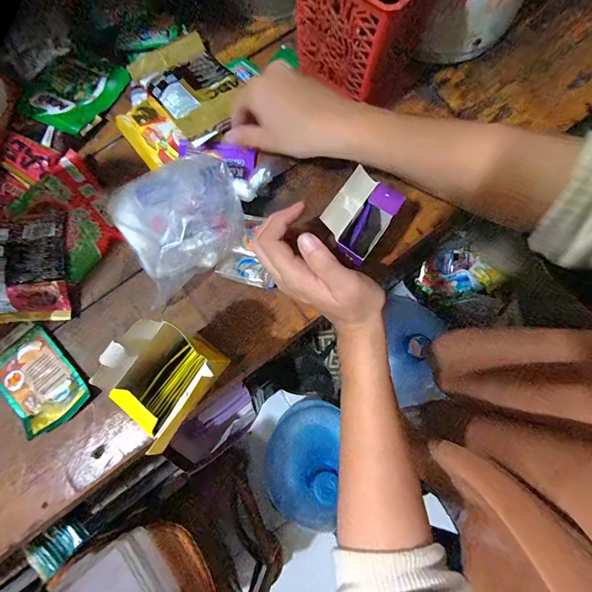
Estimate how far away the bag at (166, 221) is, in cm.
32.2
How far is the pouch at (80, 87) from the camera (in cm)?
38.7
